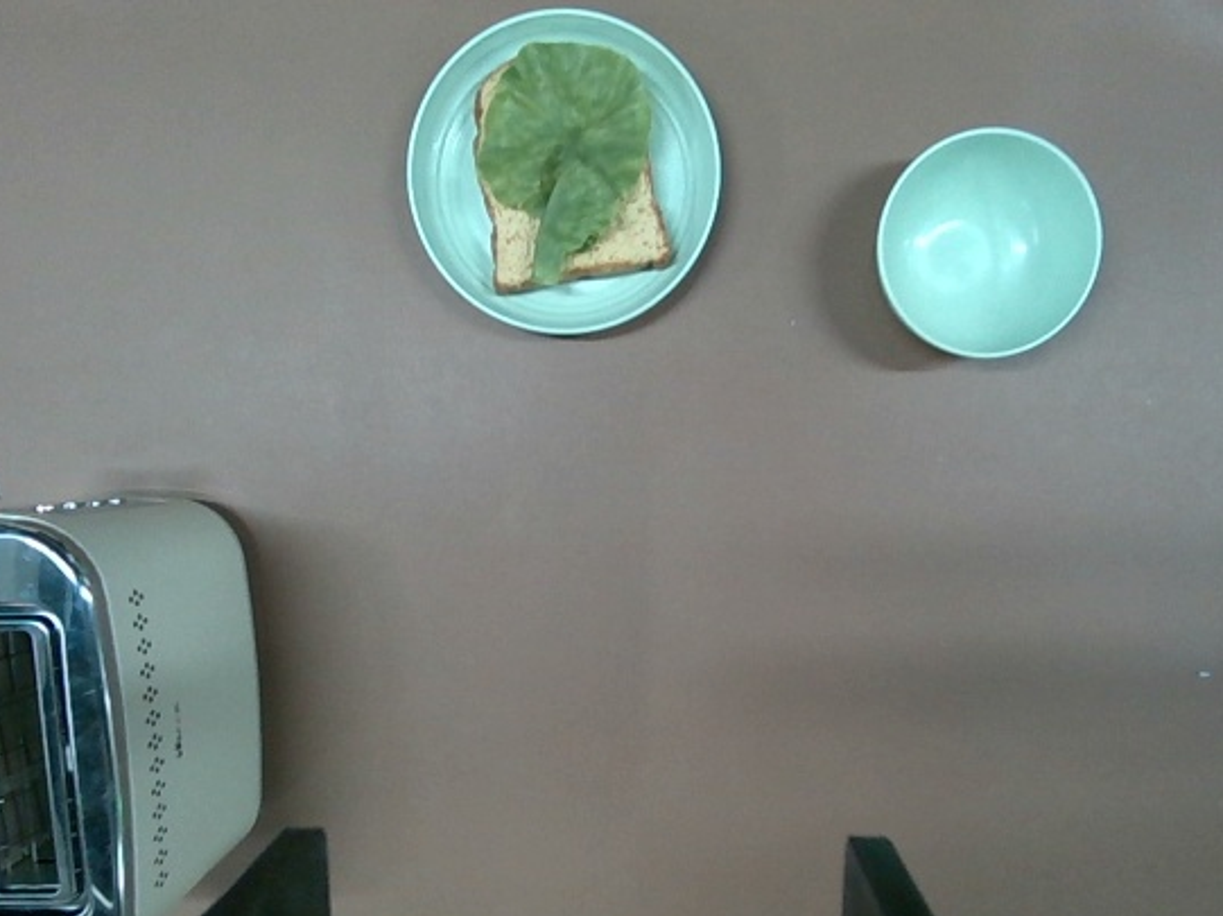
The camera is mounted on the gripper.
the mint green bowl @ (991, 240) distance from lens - 56.3 cm.
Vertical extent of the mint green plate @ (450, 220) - 1.9 cm.
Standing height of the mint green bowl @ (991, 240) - 4.8 cm.
